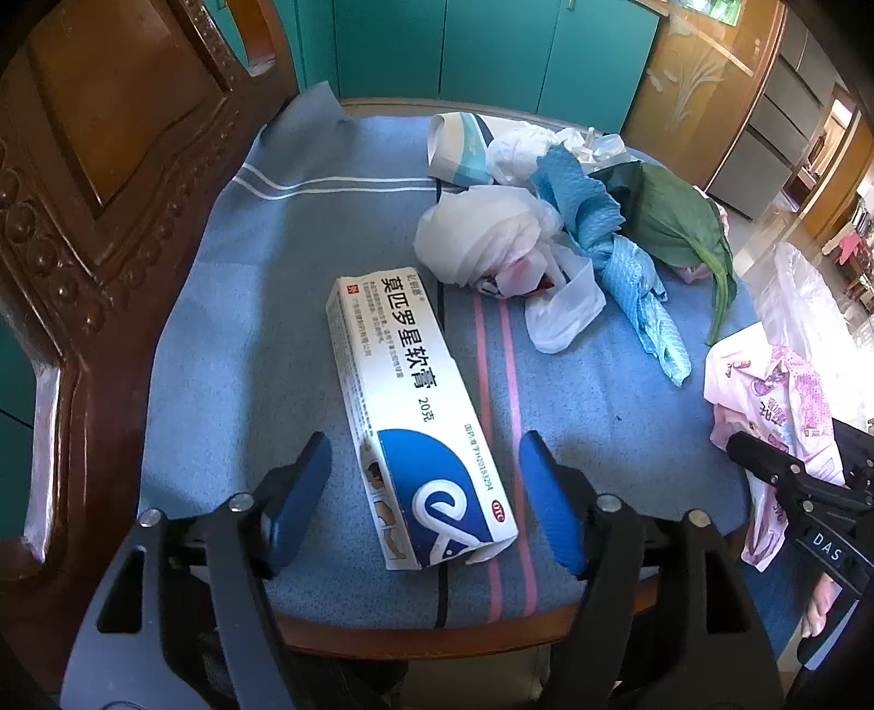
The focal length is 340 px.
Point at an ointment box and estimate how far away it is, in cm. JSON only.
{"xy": [415, 420], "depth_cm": 13.0}
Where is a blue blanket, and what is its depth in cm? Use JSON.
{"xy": [246, 338], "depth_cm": 16.8}
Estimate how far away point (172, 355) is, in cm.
15.9
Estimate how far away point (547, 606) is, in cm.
9.9
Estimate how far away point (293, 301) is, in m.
0.180
